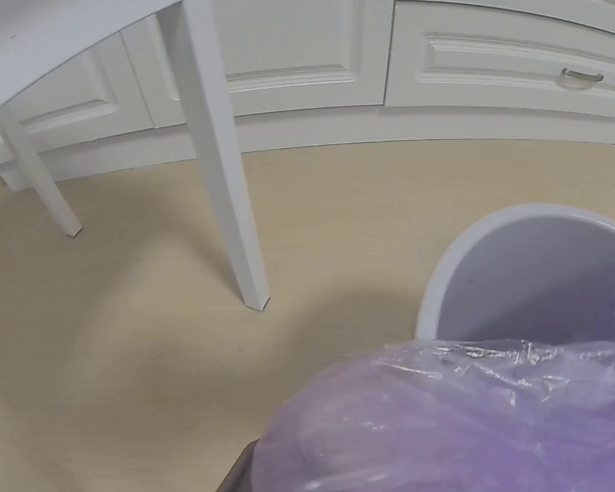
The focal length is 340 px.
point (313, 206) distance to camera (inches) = 21
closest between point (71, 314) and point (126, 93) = point (71, 314)
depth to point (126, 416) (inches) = 13
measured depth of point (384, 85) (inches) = 22
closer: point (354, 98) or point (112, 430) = point (112, 430)
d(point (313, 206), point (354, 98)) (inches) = 8
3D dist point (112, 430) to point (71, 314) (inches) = 7
